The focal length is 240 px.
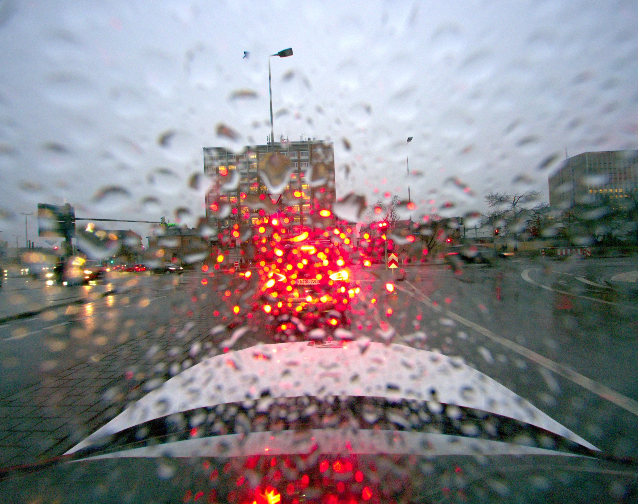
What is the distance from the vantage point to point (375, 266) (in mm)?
12667

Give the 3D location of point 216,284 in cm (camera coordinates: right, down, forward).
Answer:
(-1256, 396, 2797)

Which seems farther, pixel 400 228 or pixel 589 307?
pixel 400 228

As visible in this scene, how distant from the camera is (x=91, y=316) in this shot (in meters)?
6.66

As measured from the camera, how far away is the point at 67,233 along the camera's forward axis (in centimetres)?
1801

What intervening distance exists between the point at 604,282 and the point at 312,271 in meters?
11.8

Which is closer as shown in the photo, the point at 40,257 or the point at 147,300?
the point at 147,300

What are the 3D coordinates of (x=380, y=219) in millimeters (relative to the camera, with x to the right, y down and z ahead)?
(3719, -1991, 15598)

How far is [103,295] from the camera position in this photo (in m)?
11.3

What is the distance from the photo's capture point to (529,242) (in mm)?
54278

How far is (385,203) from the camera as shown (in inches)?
485

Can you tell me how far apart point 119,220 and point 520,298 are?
28465mm

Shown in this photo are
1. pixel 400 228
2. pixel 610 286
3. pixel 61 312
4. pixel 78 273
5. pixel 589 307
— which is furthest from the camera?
pixel 78 273

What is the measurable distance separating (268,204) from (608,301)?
12926 millimetres

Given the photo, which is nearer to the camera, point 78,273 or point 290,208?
point 290,208

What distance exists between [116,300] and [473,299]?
508 inches

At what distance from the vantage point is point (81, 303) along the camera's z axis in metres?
9.73

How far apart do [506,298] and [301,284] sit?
6.37m

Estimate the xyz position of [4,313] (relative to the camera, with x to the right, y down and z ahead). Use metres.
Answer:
(-10.29, 2.00, 7.69)

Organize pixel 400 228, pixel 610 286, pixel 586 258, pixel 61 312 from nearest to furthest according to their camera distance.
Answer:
pixel 61 312
pixel 610 286
pixel 400 228
pixel 586 258

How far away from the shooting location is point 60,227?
1786cm

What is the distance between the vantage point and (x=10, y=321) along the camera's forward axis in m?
6.96

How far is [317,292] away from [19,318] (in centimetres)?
949
